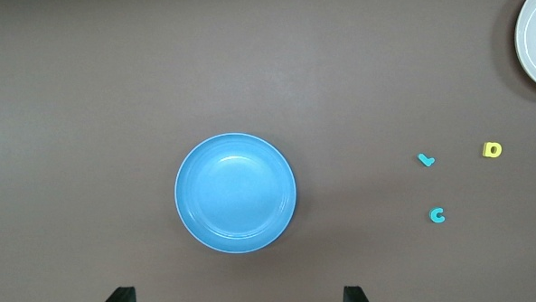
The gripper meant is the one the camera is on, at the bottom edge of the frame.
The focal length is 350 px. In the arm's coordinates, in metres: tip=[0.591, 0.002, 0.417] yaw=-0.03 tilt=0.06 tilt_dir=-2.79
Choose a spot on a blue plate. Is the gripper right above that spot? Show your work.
Blue plate: pixel (235, 180)
Going straight down, the gripper lands at: (271, 170)
Gap right in the picture ≈ -0.060 m
Gap up in the picture ≈ -0.015 m
Picture right, in the arm's axes = (cos(yaw), sin(yaw)) = (cos(-0.03), sin(-0.03)) = (1.000, -0.030)
Picture up, in the arm's axes = (-sin(yaw), cos(yaw)) = (0.030, 1.000)
Move = gap right * picture right + gap up * picture up = -0.060 * (1.000, -0.030) + (-0.015) * (0.030, 1.000) = (-0.060, -0.013) m
Target = tip + move = (0.591, 0.002) + (-0.060, -0.013) = (0.531, -0.011) m
Length of the move = sqrt((-0.060)^2 + (-0.013)^2) = 0.061 m
Lined up (within 0.02 m)? 0.061 >= 0.02, so no
